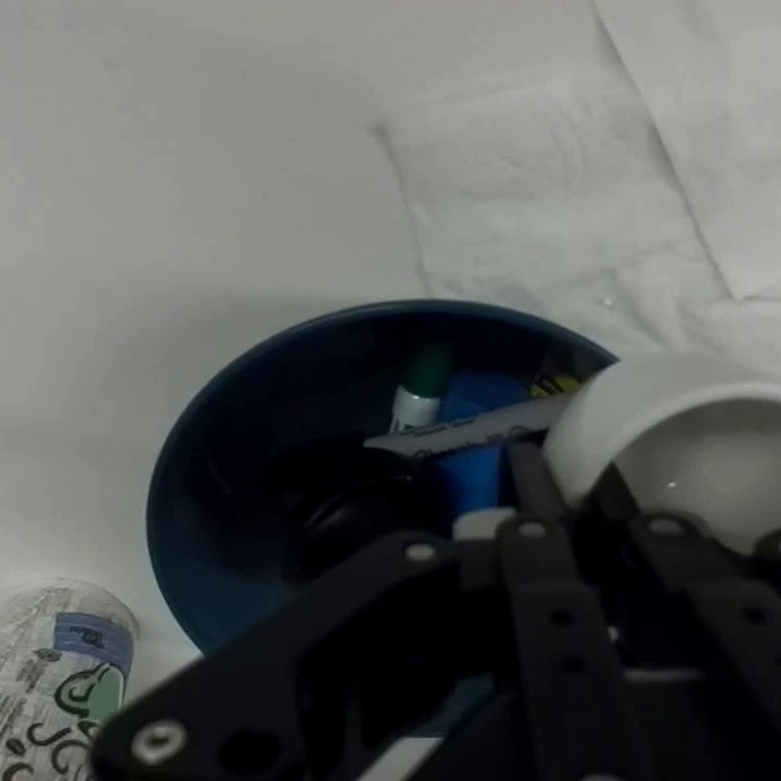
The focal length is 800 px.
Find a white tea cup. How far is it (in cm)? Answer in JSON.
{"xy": [728, 462], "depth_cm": 19.3}
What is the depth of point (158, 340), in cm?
28.5
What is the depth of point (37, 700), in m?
0.283
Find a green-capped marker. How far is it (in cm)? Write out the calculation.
Position in the image: (417, 395)
Endpoints: (407, 430), (435, 344)
Apparent size = √((435 − 407)² + (430 − 344)²) = 90 px
Actual size ≈ 3.2 cm
Distance = focal length × actual size ÷ apparent size = 800 × 3.2 ÷ 90 = 28.4 cm
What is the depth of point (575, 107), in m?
0.245
